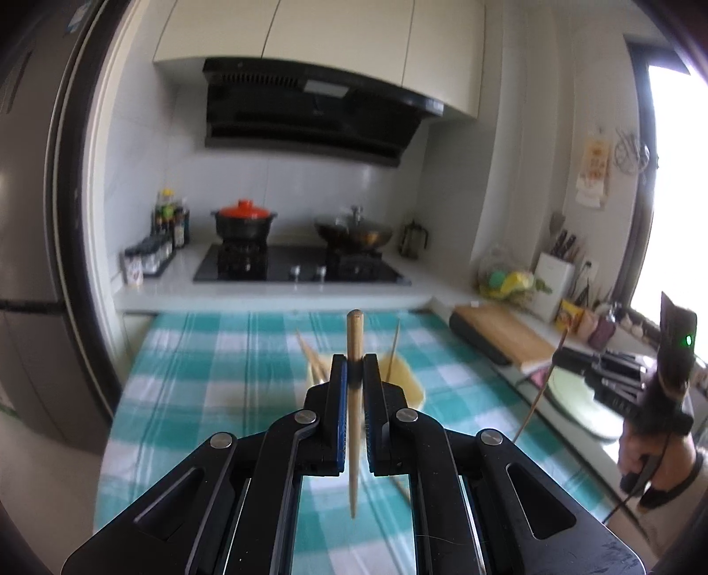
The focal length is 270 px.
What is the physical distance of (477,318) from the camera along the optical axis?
0.763m

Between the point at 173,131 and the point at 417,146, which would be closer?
the point at 173,131

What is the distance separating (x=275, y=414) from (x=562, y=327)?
1.038 meters

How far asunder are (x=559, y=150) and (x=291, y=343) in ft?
4.008

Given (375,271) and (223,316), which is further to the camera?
(375,271)

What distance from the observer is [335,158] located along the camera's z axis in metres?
1.168

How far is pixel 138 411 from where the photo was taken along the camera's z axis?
0.347 metres

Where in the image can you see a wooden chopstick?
[354, 412]

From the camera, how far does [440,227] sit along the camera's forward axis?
3.979 ft

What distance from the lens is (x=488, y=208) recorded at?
0.965 metres

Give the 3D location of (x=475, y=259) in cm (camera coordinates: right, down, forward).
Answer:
(51.6, -13.7, 104.7)

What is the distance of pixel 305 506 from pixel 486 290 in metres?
0.983

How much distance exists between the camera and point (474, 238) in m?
1.016

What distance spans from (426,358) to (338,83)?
0.914m

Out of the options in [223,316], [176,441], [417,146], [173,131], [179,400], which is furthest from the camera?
[417,146]

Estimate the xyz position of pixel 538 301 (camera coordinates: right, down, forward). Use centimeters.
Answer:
(74.1, 3.4, 89.9)

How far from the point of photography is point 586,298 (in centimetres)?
78.6

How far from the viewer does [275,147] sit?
995 mm
